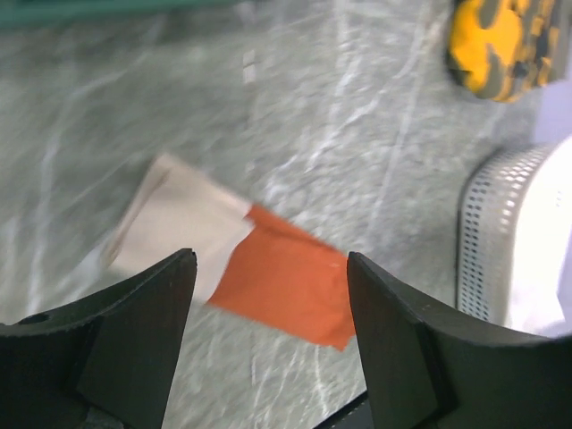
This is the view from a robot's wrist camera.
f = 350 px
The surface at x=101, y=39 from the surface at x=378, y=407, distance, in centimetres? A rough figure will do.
About 21 cm.

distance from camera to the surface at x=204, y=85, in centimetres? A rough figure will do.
About 22 cm.

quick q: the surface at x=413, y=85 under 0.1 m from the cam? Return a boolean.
False

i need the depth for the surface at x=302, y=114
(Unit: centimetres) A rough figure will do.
About 28 cm.

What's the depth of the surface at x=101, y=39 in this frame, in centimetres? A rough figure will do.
About 18 cm.

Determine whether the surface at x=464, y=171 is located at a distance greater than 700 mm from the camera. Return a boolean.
False

